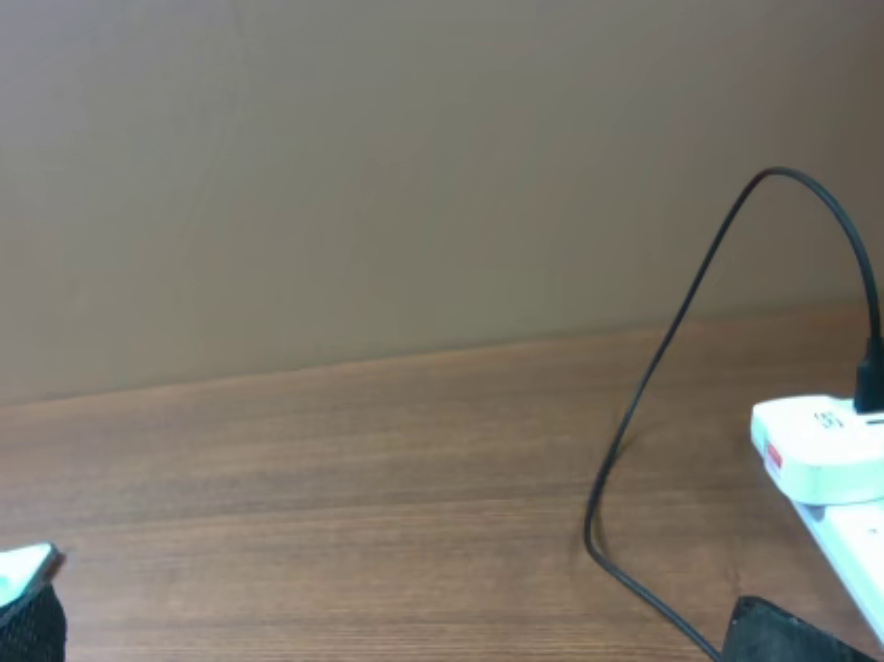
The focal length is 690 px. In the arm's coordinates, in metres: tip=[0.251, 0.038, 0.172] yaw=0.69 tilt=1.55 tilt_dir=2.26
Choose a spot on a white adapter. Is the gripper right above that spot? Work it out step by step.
White adapter: at (844, 456)
Spot straight below the gripper: below the image
Offset right in the image ≈ 0.183 m
Offset up in the image ≈ 0.194 m
Image right, in the arm's axes = (cos(yaw), sin(yaw)) = (cos(0.69), sin(0.69)) = (0.771, 0.637)
Image up, in the arm's axes = (-sin(yaw), cos(yaw)) = (-0.637, 0.771)
Move = offset right · image right + offset up · image up = 0.183 · (0.771, 0.637) + 0.194 · (-0.637, 0.771) = (0.018, 0.266) m
Target = tip + move = (0.251, 0.038) + (0.018, 0.266) = (0.269, 0.304) m
Length of the move = √(0.018² + 0.266²) = 0.267 m
Lined up (within 0.02 m)? 0.267 ≥ 0.02, so no
